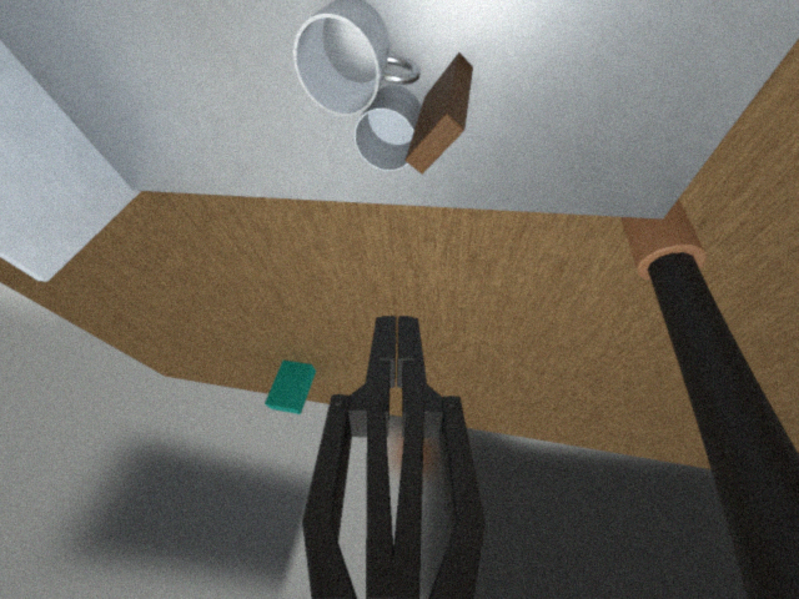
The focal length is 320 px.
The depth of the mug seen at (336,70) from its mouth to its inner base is 0.074 m.
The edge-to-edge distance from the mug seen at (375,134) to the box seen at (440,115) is 0.008 m.
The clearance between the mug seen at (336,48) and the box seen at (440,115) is 0.023 m.
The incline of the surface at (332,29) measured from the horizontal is 0 deg.
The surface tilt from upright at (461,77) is 0 deg.
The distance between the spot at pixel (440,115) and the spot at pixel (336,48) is 0.192 m.
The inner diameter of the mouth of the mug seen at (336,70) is 0.086 m.
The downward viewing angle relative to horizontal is 34 deg.
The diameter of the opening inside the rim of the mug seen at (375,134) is 0.076 m.
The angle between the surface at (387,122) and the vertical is 90 deg.
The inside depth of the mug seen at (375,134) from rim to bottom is 0.061 m.
